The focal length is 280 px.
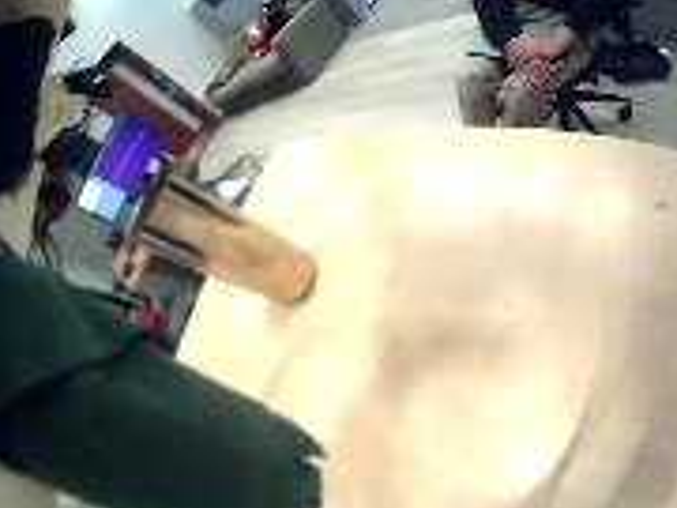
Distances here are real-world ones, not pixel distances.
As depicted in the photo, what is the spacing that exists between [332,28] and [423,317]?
134.98 inches

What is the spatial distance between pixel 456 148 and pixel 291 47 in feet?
8.877

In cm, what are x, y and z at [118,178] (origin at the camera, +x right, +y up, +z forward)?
(-138.5, 49.0, 148.8)

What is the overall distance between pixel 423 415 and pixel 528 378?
12.7 cm

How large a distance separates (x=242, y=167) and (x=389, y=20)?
222.0cm

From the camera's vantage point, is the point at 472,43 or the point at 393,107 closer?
the point at 472,43

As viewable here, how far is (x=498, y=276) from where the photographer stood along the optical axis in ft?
1.008

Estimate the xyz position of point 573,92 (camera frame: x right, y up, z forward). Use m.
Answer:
(0.942, 0.683, 0.829)

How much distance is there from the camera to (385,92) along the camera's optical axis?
1.878 meters

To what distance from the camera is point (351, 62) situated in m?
2.416

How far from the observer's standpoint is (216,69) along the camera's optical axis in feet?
12.134

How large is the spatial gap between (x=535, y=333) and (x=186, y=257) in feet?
1.372

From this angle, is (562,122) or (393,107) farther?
(393,107)

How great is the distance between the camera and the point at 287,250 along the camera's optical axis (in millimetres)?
435

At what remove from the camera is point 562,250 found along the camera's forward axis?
0.892ft

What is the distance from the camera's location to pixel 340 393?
0.363 meters

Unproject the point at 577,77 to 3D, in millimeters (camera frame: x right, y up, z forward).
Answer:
(689, 538, 575)

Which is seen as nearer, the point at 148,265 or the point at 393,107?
the point at 148,265

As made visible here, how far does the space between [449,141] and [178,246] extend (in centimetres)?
43.5

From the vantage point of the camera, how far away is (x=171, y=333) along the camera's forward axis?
7.029 feet

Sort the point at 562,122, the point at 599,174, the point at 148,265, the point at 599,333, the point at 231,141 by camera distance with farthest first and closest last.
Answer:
1. the point at 231,141
2. the point at 148,265
3. the point at 562,122
4. the point at 599,174
5. the point at 599,333

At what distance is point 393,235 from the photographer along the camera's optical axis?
0.425 meters

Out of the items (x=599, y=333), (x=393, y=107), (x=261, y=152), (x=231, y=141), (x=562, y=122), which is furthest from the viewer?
(x=231, y=141)
